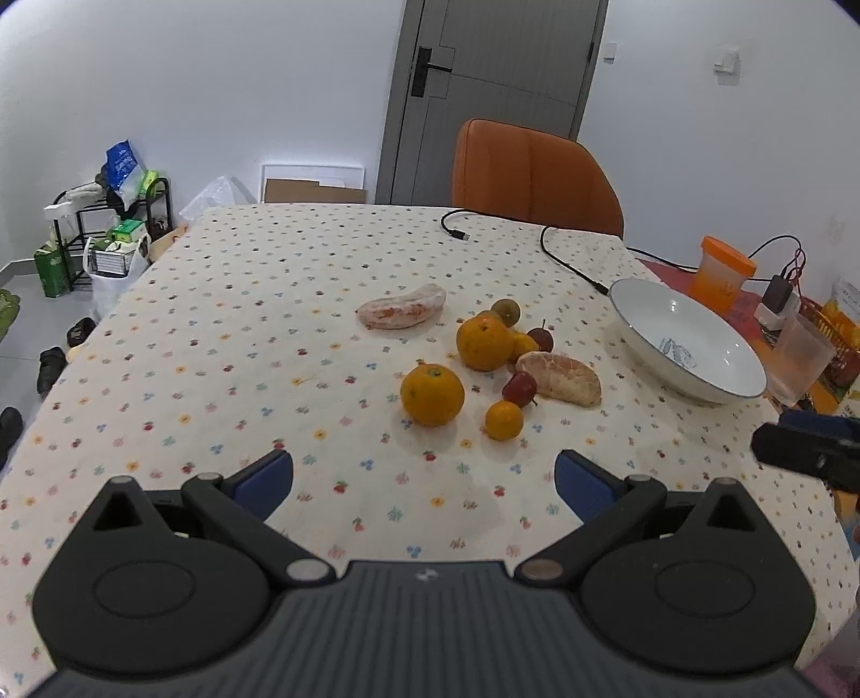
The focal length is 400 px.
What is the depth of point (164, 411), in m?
0.219
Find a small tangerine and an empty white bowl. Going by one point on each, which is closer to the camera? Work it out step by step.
Small tangerine: at (504, 421), depth ≈ 24.3 cm
Empty white bowl: at (688, 343), depth ≈ 39.9 cm
Comparison: 24.3 < 39.9
Closer to the camera: small tangerine
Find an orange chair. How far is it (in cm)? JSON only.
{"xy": [530, 174], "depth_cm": 76.1}
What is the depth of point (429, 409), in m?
0.239
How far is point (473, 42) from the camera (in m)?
1.296
